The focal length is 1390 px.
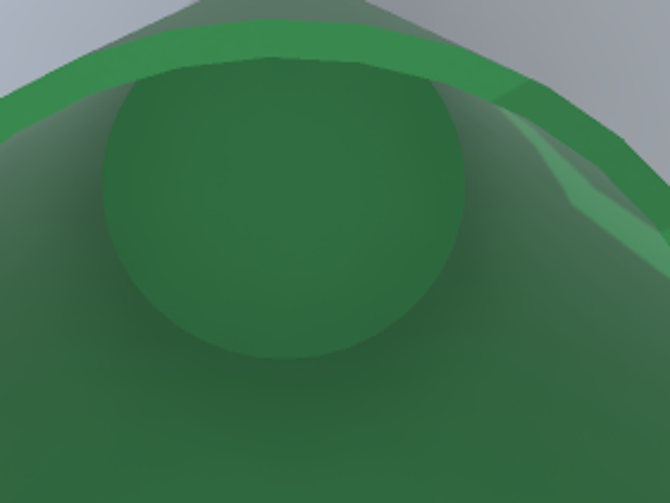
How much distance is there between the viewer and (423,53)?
0.367 feet

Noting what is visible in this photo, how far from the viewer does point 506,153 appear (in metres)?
0.18

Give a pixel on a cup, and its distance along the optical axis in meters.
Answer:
(282,442), 0.205 meters

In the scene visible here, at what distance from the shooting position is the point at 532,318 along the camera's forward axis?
184mm

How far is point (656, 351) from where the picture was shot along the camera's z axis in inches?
5.59

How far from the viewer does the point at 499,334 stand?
0.634 feet
